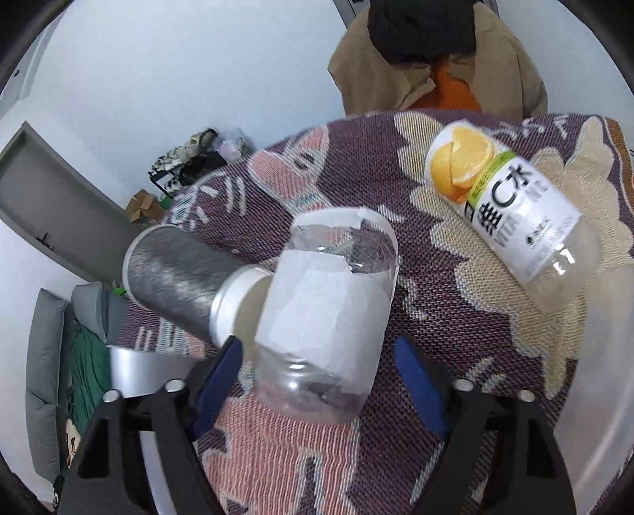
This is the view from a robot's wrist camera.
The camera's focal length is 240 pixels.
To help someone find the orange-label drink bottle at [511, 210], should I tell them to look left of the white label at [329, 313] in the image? No
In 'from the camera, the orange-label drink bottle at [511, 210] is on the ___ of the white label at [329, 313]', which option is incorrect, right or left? Left
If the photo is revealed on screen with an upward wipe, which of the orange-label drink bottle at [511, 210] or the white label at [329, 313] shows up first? The white label
